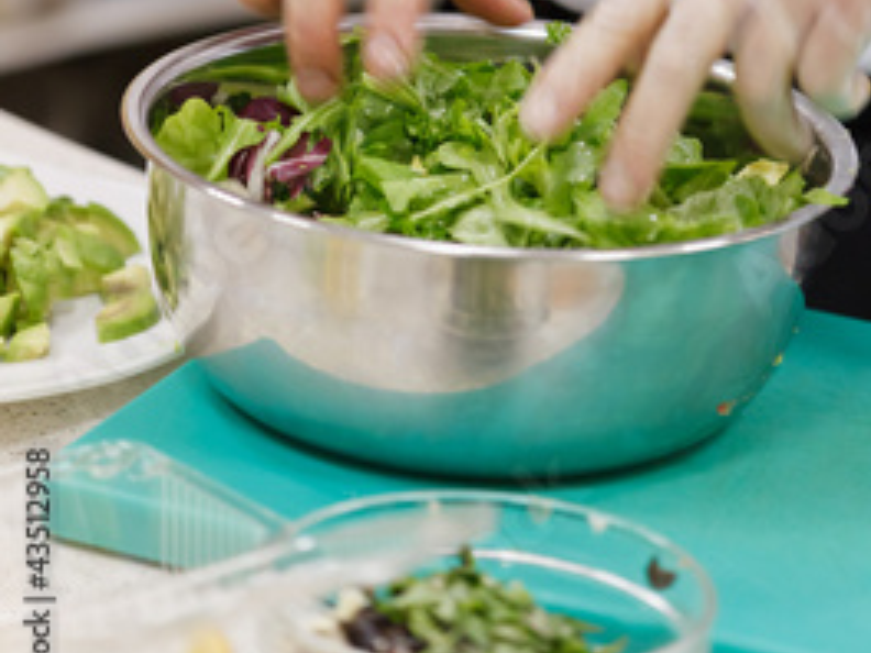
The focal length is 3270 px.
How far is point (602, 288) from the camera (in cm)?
116.5
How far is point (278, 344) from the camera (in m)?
1.202
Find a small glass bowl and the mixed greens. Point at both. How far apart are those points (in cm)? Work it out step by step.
Small glass bowl: pixel (555, 578), depth ≈ 108.3 cm
Mixed greens: pixel (460, 156), depth ≈ 124.9 cm
Difference across the image ≈ 13.6 cm
Depth difference = 124.9 - 108.3 = 16.6 cm
Straight-line distance = sqrt(difference across the image^2 + depth difference^2) = sqrt(13.6^2 + 16.6^2) = 21.5 cm
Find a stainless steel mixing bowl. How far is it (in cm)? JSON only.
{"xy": [473, 314], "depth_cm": 116.6}
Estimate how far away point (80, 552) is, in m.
1.189
